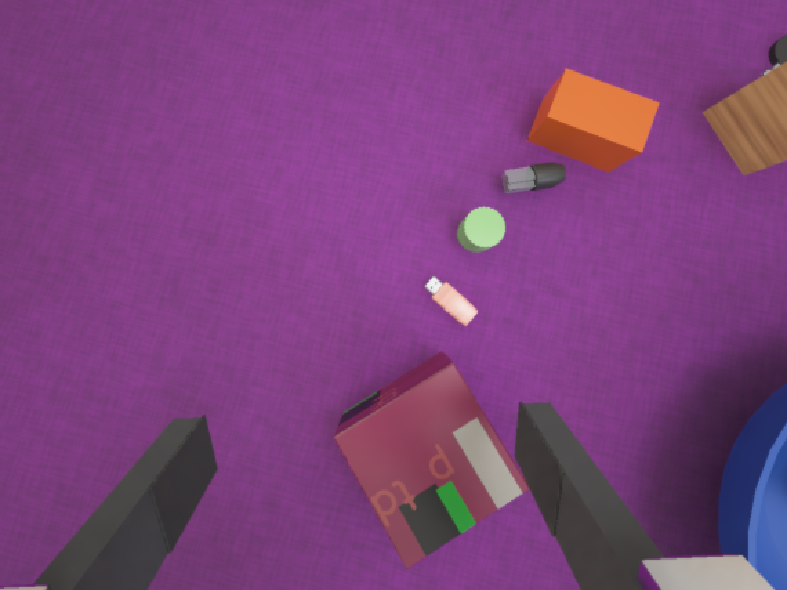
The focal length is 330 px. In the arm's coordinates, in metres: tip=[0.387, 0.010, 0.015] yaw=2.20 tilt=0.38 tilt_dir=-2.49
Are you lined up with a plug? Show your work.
Plug: pixel (452, 301)
Where the gripper would land: (373, 387)
Gap right in the image ≈ 0.046 m
Gap up in the image ≈ 0.046 m
Image right, in the arm's axes = (cos(yaw), sin(yaw)) = (cos(2.20), sin(2.20)) = (-0.589, 0.808)
Image up, in the arm's axes = (-sin(yaw), cos(yaw)) = (-0.808, -0.589)
Move = gap right · image right + gap up · image up = 0.046 · (-0.589, 0.808) + 0.046 · (-0.808, -0.589) = (-0.064, 0.010) m
New position = tip + move = (0.387, 0.010) + (-0.064, 0.010) = (0.323, 0.020) m
Length of the move = √((-0.064)² + 0.010²) = 0.065 m
Lined up (within 0.02 m)? 0.065 ≥ 0.02, so no
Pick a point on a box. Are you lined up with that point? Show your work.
Box: pixel (427, 458)
Where the gripper would land: (373, 387)
Gap right in the image ≈ 0.025 m
Gap up in the image ≈ -0.022 m
Image right, in the arm's axes = (cos(yaw), sin(yaw)) = (cos(2.20), sin(2.20)) = (-0.589, 0.808)
Image up, in the arm's axes = (-sin(yaw), cos(yaw)) = (-0.808, -0.589)
Move = gap right · image right + gap up · image up = 0.025 · (-0.589, 0.808) + (-0.022) · (-0.808, -0.589) = (0.003, 0.033) m
New position = tip + move = (0.387, 0.010) + (0.003, 0.033) = (0.390, 0.043) m
Length of the move = √(0.003² + 0.033²) = 0.033 m
Lined up (within 0.02 m)? 0.033 ≥ 0.02, so no
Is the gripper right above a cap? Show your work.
Cap: pixel (481, 230)
Where the gripper would land: (373, 387)
Gap right in the image ≈ 0.061 m
Gap up in the image ≈ 0.083 m
Image right, in the arm's axes = (cos(yaw), sin(yaw)) = (cos(2.20), sin(2.20)) = (-0.589, 0.808)
Image up, in the arm's axes = (-sin(yaw), cos(yaw)) = (-0.808, -0.589)
Move = gap right · image right + gap up · image up = 0.061 · (-0.589, 0.808) + 0.083 · (-0.808, -0.589) = (-0.103, 0.000) m
New position = tip + move = (0.387, 0.010) + (-0.103, 0.000) = (0.284, 0.010) m
Length of the move = √((-0.103)² + 0.000²) = 0.103 m
Lined up (within 0.02 m)? 0.103 ≥ 0.02, so no
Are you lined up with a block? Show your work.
Block: pixel (593, 122)
Where the gripper would land: (373, 387)
Gap right in the image ≈ 0.120 m
Gap up in the image ≈ 0.136 m
Image right, in the arm's axes = (cos(yaw), sin(yaw)) = (cos(2.20), sin(2.20)) = (-0.589, 0.808)
Image up, in the arm's axes = (-sin(yaw), cos(yaw)) = (-0.808, -0.589)
Move = gap right · image right + gap up · image up = 0.120 · (-0.589, 0.808) + 0.136 · (-0.808, -0.589) = (-0.181, 0.017) m
New position = tip + move = (0.387, 0.010) + (-0.181, 0.017) = (0.206, 0.027) m
Length of the move = √((-0.181)² + 0.017²) = 0.182 m
Lined up (within 0.02 m)? 0.182 ≥ 0.02, so no
